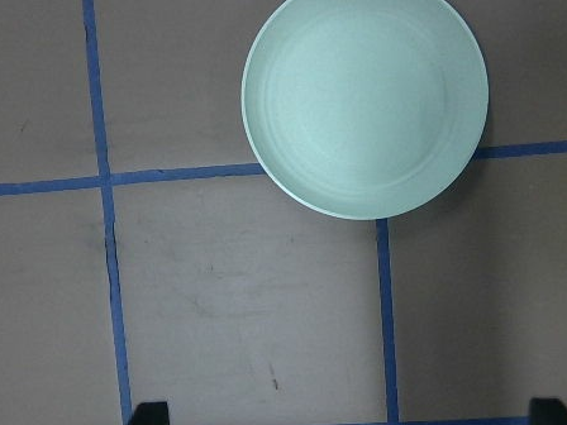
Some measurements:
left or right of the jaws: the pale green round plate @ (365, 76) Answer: Right.
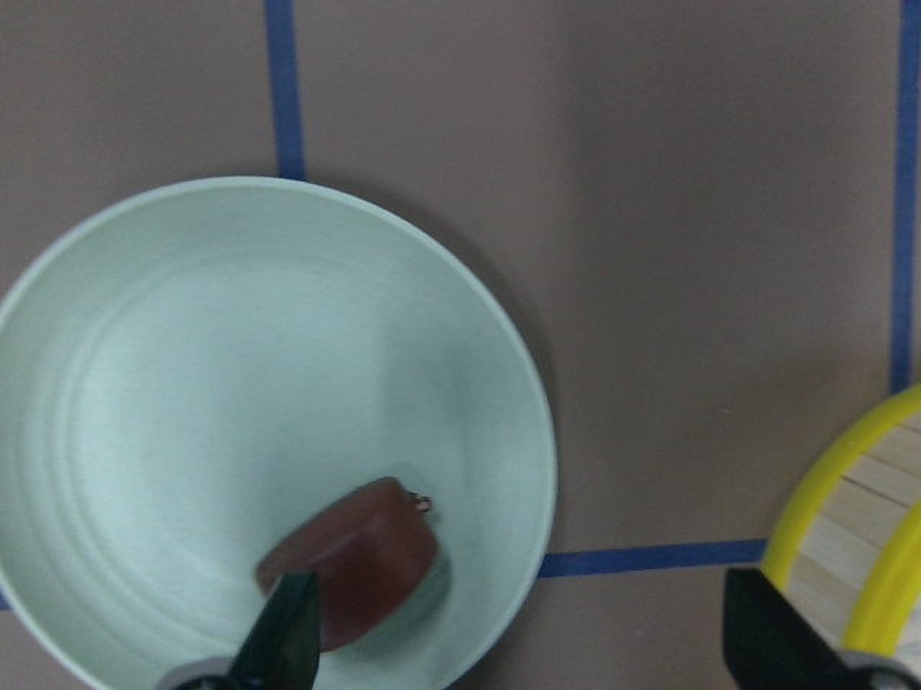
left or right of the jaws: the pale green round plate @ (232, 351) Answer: Left.
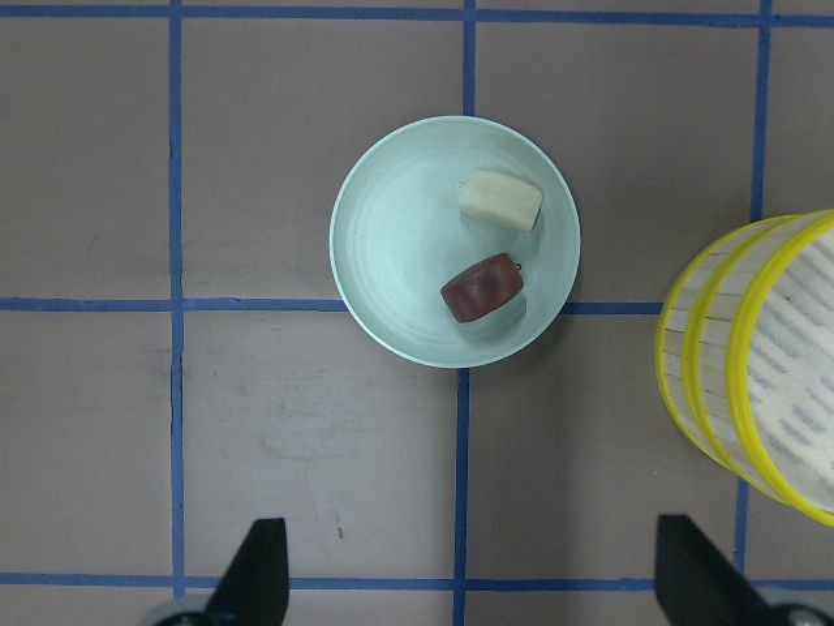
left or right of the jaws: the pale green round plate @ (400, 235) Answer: Left.
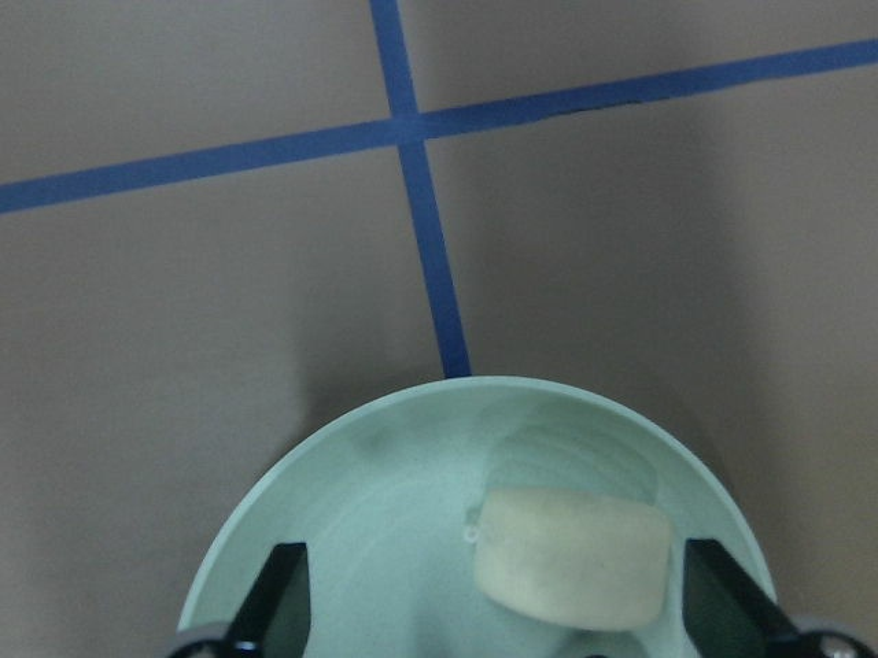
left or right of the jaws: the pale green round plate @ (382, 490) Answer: Left.
